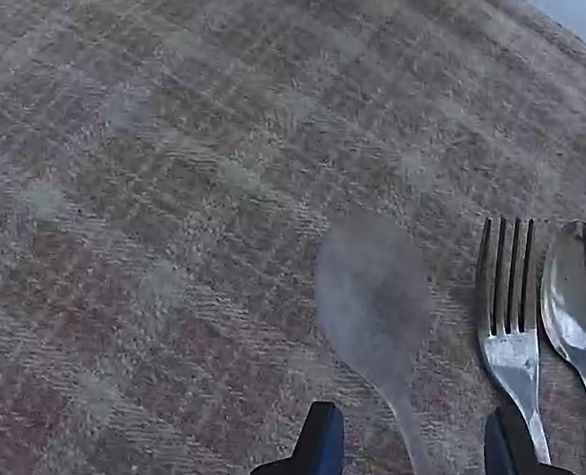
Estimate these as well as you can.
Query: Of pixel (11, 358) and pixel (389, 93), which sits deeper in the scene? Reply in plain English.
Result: That would be pixel (389, 93).
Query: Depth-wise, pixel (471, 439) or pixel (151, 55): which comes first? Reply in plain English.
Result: Pixel (471, 439), I think.
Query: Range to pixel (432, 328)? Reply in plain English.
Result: 16.7 cm, roughly.
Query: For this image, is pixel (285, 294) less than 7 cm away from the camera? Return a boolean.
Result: False
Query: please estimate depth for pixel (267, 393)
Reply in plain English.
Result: Its depth is about 14.9 cm.
